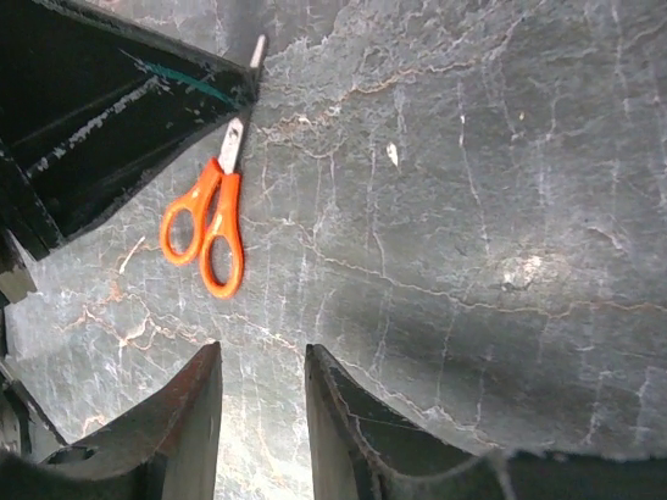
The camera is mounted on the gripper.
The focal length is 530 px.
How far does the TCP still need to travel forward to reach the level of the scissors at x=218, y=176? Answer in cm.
7.3 centimetres
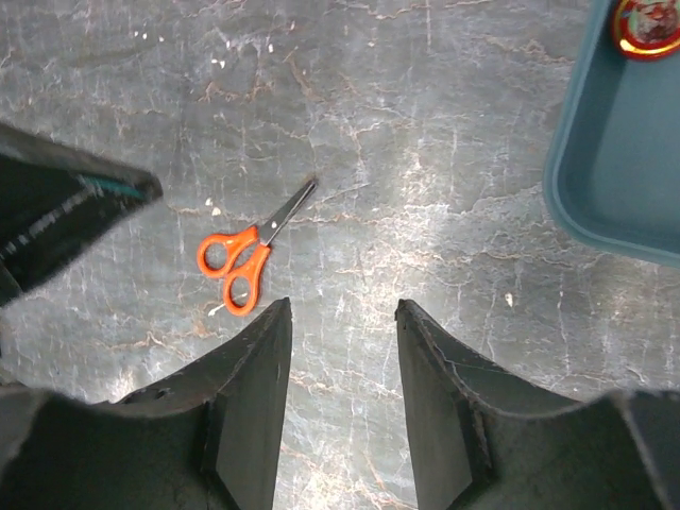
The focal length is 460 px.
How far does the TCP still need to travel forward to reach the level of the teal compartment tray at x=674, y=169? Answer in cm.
4.4 centimetres
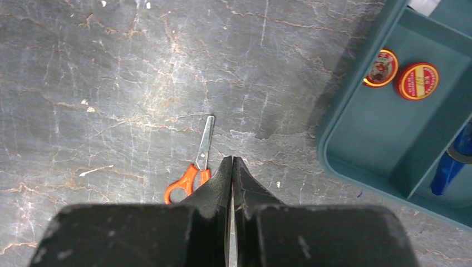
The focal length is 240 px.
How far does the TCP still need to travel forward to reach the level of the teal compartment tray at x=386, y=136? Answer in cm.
3.2 centimetres
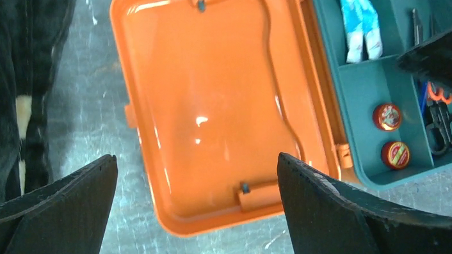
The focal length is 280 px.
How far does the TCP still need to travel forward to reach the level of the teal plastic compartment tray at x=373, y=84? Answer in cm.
11.4 centimetres
